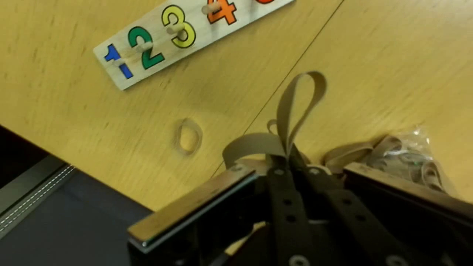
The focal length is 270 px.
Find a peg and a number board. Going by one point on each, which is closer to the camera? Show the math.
Peg: pixel (176, 28), depth: about 26.0 cm
Number board: pixel (130, 63), depth: about 29.3 cm
Compare the depths: 26.0 < 29.3
Answer: peg
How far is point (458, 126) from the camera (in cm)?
26.6
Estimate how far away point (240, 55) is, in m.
0.276
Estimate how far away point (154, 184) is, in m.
0.390
